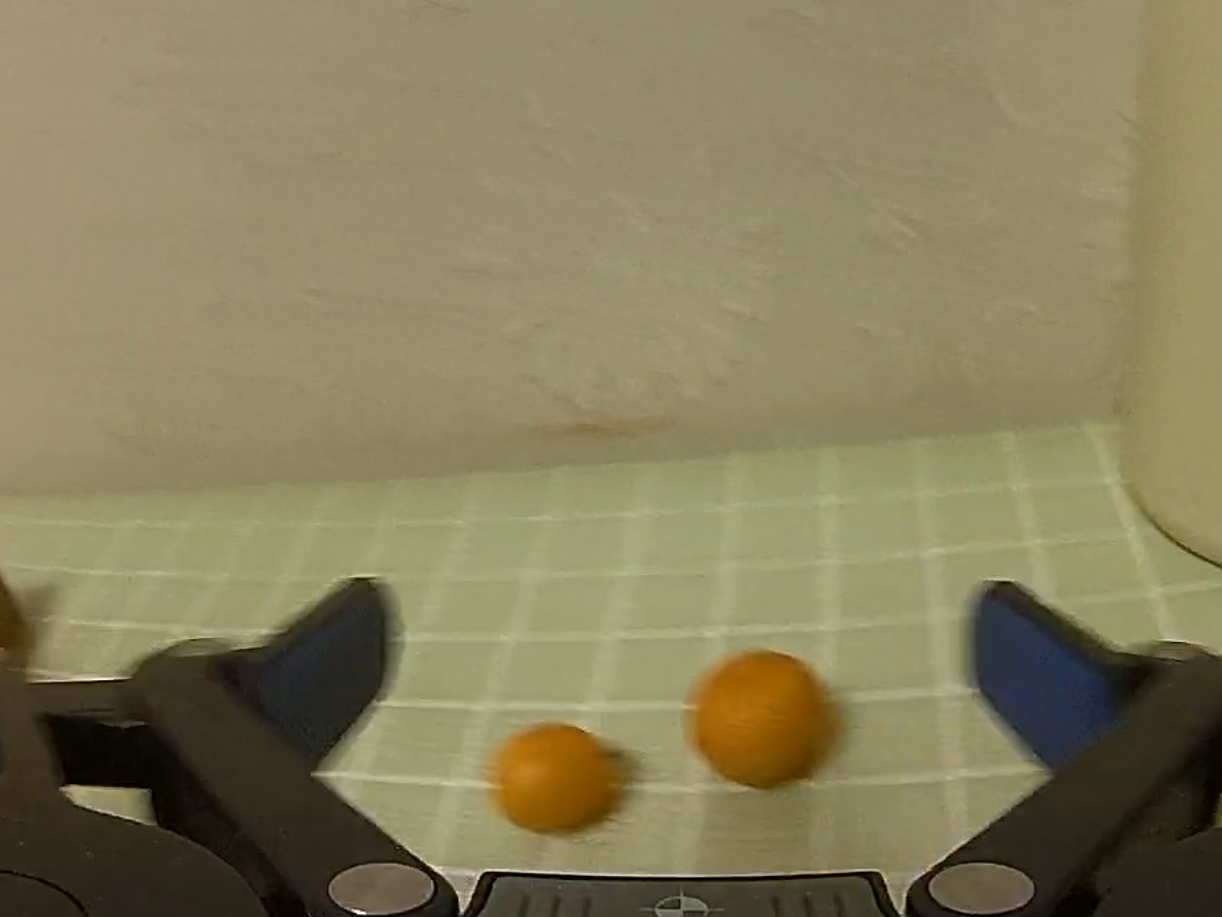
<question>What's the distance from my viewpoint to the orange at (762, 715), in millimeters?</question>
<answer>260 millimeters</answer>
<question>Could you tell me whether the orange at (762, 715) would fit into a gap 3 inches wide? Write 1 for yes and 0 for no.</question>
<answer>1</answer>
